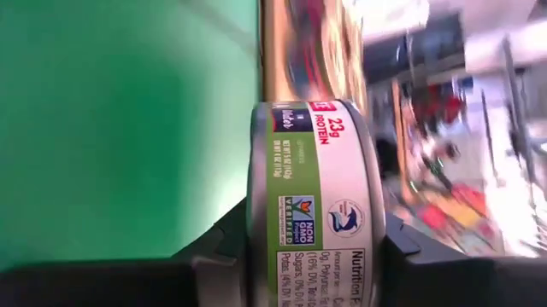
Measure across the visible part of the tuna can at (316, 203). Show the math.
Real span ~ 3.6 cm
Edge pixels: (248, 203), (383, 203)
Span in the image = 383 - 248 = 135 px
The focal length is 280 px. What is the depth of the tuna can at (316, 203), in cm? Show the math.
Depth = focal length * real span / span in the image = 280 * 3.6 / 135 = 7.5 cm
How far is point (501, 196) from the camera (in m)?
3.320
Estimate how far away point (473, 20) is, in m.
3.333
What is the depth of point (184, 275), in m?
0.035
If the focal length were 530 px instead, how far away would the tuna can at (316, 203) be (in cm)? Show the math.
Depth = focal length * real span / span in the image = 530 * 3.6 / 135 = 14.1 cm
